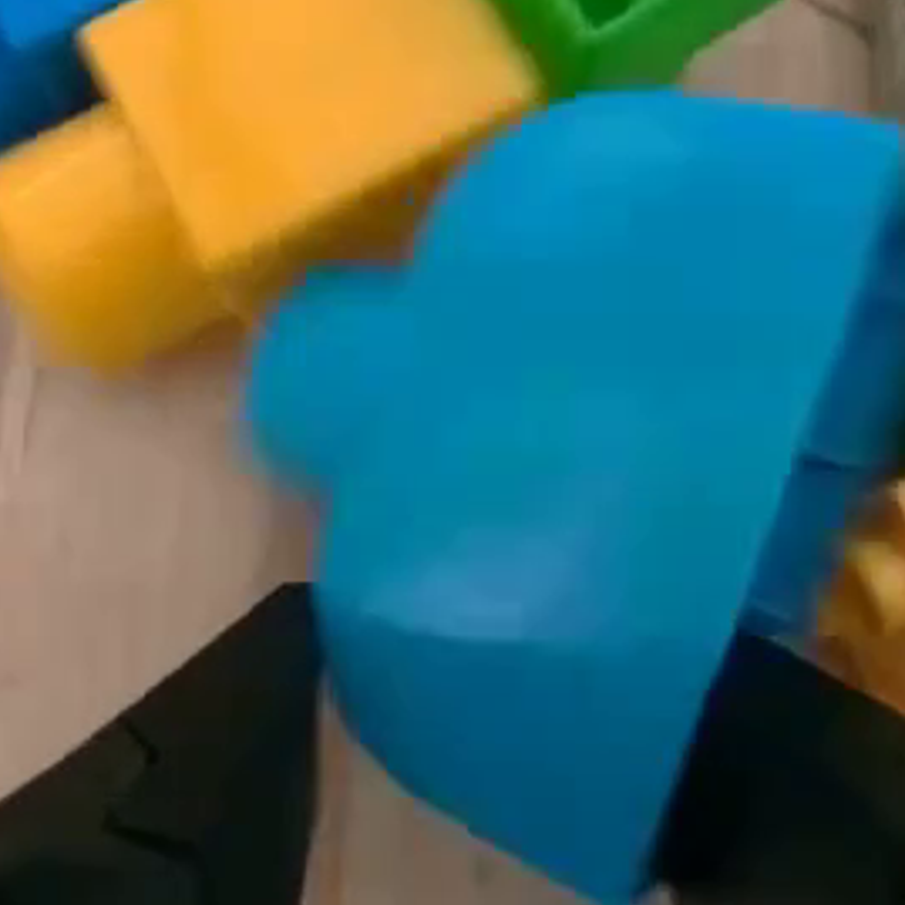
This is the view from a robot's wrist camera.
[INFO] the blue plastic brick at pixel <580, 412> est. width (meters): 0.052
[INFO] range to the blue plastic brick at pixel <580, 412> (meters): 0.079
